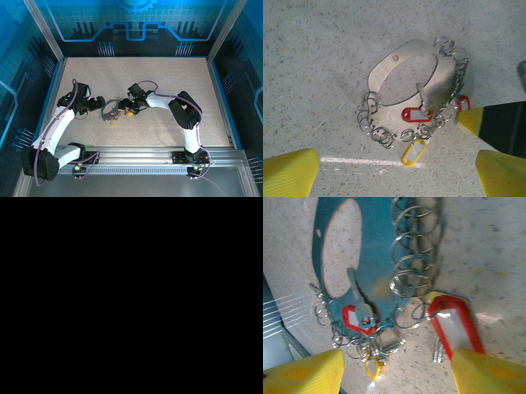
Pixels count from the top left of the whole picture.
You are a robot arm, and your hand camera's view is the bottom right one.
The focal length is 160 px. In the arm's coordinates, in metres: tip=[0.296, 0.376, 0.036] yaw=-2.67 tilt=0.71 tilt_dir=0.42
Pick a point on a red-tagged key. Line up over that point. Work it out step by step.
Red-tagged key: at (452, 324)
Spot straight below the gripper: (421, 335)
Gap right in the image: about 0.020 m
Gap up in the image: about 0.020 m
Image right, in the arm's axes = (cos(yaw), sin(yaw)) = (cos(-2.67), sin(-2.67)) = (-0.891, -0.454)
Image up, in the arm's axes = (-sin(yaw), cos(yaw)) = (0.454, -0.891)
Move = gap right * image right + gap up * image up = 0.020 * (-0.891, -0.454) + 0.020 * (0.454, -0.891) = (-0.009, -0.027) m
New position = tip + move = (0.296, 0.376) + (-0.009, -0.027) = (0.287, 0.349) m
Length of the move = sqrt((-0.009)^2 + (-0.027)^2) = 0.028 m
Lined up to begin with (within 0.02 m)? 0.028 >= 0.02, so no
